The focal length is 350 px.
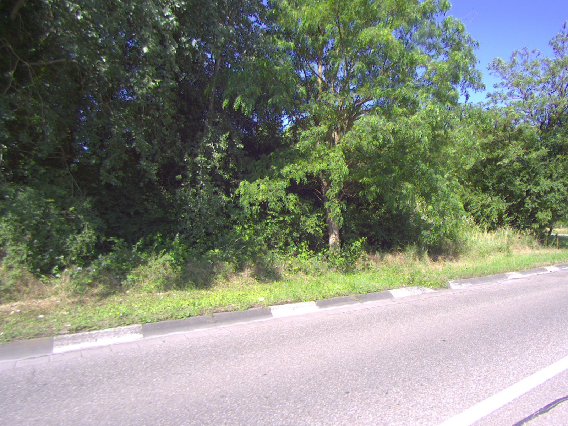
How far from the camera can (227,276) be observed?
8972 millimetres

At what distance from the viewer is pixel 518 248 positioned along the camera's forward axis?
56.4 ft

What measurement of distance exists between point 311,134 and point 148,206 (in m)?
5.94

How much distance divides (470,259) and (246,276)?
27.2 feet

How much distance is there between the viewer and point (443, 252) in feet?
42.9

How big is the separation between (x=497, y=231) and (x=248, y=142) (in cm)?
1435

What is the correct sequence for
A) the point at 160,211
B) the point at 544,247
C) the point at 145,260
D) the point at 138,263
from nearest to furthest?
the point at 138,263 < the point at 145,260 < the point at 160,211 < the point at 544,247

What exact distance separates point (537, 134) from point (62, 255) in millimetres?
24087

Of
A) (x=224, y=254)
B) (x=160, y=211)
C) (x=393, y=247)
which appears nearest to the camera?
(x=224, y=254)

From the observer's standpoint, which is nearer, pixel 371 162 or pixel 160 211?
pixel 160 211

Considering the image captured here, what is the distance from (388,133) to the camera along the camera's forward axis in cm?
951

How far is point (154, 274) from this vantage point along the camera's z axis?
836cm

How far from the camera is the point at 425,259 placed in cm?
1190

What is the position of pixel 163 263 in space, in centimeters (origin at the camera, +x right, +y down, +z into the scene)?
(-305, 123, 883)

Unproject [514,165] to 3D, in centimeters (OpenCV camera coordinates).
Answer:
(1349, -264, 2034)

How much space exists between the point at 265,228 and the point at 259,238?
1215mm

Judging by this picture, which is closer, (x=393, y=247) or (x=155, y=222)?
(x=155, y=222)

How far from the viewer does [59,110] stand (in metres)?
8.63

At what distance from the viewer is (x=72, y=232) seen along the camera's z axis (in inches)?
311

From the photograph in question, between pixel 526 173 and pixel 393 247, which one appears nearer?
pixel 393 247

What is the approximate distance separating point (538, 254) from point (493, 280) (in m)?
6.58

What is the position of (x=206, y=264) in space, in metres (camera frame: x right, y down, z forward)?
(-1.98, 1.28, 8.98)

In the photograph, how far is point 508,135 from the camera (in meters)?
22.3
